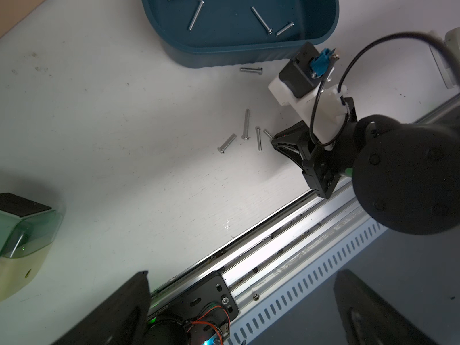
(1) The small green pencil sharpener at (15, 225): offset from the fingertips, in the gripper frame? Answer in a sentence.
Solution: You'd move 8.3 inches to the left, 1.3 inches down and 2.9 inches forward.
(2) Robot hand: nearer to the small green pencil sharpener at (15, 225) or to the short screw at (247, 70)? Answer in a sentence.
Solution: Go with the small green pencil sharpener.
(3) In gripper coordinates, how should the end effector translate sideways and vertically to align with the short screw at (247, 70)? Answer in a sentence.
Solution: In the gripper's frame, pointing the fingers straight at the short screw at (247, 70) calls for a shift of 0.1 inches to the right and 3.2 inches up.
